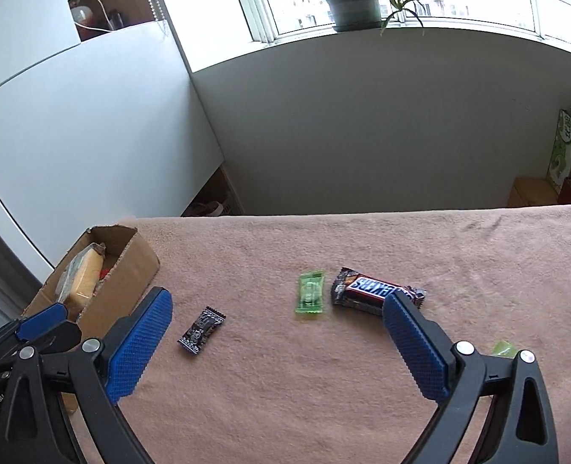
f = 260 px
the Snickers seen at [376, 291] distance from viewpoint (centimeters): 20.7
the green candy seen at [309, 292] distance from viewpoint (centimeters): 24.2
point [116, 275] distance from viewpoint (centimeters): 25.5
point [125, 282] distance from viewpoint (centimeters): 26.9
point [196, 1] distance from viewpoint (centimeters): 58.5
